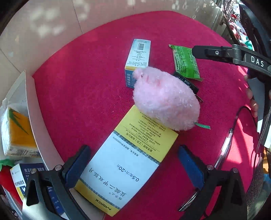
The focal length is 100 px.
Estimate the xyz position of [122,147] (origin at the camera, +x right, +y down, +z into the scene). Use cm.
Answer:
(-1.1, 3.0, 9.1)

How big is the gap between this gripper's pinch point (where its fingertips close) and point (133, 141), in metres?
0.040

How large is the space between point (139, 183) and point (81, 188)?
0.061 meters

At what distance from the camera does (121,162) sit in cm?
8.6

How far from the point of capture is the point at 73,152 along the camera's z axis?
0.367ft

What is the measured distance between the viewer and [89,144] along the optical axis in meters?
0.116

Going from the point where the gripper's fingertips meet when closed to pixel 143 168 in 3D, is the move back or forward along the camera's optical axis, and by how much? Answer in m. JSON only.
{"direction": "back", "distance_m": 0.046}

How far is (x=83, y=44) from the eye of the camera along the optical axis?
0.595 ft

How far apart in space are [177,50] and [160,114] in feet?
0.525

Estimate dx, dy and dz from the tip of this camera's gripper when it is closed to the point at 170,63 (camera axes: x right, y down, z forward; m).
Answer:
(0.063, -0.122, 0.026)

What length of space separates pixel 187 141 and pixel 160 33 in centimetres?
24.1

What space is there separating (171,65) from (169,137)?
127 millimetres

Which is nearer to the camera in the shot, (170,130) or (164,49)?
(170,130)

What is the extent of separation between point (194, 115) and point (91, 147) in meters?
0.115

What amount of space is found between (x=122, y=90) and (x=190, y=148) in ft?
0.388

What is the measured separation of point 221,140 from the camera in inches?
4.55

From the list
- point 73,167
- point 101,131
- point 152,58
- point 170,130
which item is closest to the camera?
point 73,167

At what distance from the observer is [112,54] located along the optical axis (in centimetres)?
16.4

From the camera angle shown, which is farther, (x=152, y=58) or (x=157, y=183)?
(x=152, y=58)

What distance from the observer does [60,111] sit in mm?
129

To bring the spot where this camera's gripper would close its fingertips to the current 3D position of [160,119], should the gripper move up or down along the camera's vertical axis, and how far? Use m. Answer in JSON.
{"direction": "up", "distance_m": 0.031}

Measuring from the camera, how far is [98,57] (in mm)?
162

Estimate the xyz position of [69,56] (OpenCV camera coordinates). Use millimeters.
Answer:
(-141, -127, 169)

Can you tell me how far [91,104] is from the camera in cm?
13.3

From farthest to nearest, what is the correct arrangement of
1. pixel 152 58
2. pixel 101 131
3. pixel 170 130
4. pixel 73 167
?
pixel 152 58, pixel 101 131, pixel 170 130, pixel 73 167

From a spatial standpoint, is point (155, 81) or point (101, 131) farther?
point (101, 131)

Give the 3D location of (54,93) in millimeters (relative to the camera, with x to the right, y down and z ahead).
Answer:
(-137, -36, 139)
